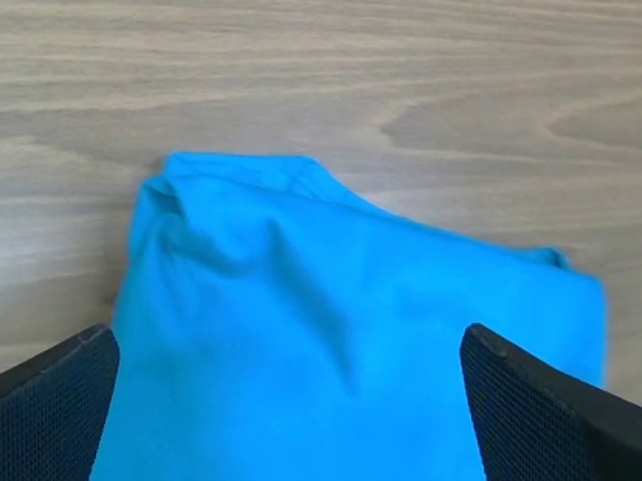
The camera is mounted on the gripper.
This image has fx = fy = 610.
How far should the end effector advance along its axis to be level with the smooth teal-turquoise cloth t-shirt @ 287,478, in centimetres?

About 0.6 cm

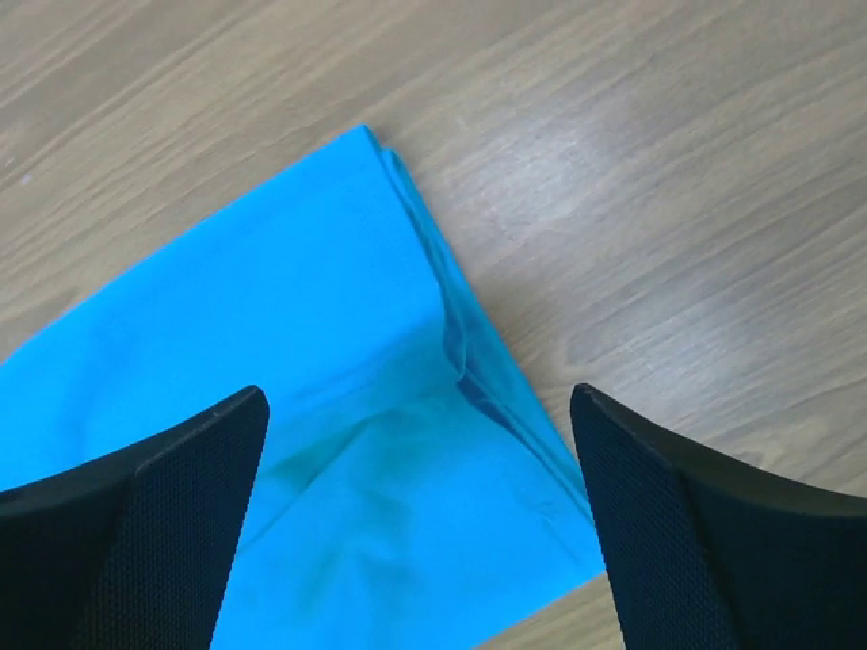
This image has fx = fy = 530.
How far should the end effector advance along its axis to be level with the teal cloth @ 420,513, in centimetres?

About 0.7 cm

